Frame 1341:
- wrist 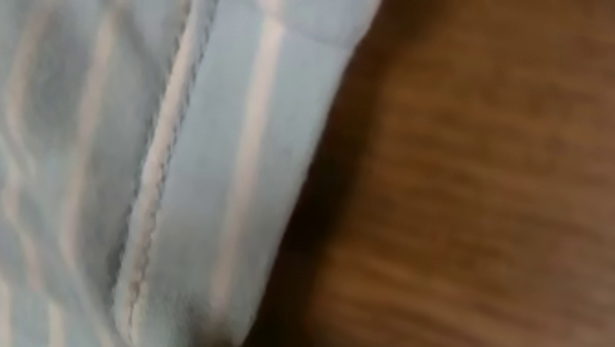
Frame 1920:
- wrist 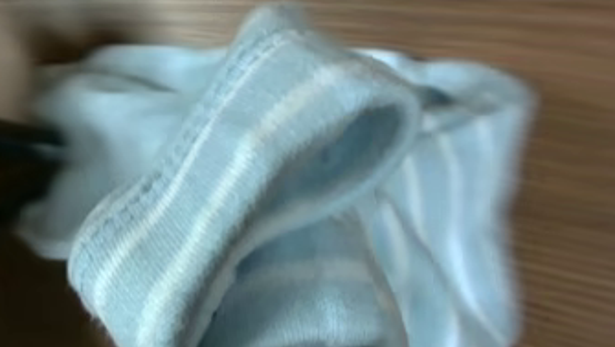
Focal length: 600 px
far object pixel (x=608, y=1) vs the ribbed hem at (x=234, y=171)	pixel (x=608, y=1)
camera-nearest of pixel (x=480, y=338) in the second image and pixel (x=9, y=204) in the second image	pixel (x=480, y=338) in the second image
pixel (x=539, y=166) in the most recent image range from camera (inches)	7.5
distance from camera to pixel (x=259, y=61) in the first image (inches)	3.2
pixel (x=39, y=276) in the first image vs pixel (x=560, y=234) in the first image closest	pixel (x=560, y=234) in the first image
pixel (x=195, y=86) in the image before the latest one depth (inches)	3.3
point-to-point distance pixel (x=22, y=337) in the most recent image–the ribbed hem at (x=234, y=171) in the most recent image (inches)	9.1
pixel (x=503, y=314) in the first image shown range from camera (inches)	3.4
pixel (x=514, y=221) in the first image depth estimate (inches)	3.2
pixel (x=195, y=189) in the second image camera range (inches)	3.1
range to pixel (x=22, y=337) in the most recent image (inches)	10.2
